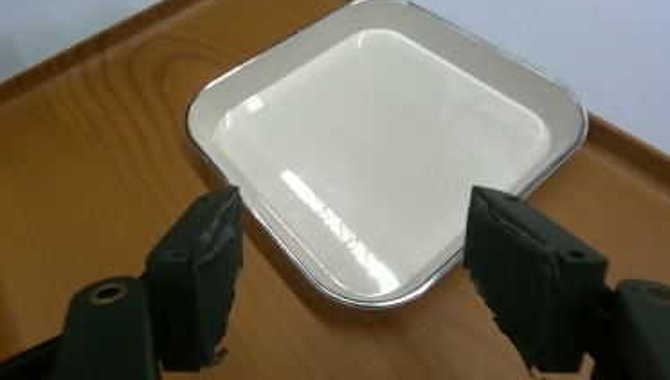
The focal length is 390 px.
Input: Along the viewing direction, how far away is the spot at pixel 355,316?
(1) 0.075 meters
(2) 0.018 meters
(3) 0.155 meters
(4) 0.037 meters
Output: 3
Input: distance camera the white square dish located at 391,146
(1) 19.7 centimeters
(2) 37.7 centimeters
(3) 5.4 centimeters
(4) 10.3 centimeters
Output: 1
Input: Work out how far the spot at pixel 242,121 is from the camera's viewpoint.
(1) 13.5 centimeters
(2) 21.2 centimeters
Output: 2
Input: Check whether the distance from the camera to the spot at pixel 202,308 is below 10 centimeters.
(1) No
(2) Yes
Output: 2
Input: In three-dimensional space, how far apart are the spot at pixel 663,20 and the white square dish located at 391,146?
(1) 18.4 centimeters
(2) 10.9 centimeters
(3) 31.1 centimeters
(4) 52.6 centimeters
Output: 1
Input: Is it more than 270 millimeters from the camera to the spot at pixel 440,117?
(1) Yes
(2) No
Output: 2
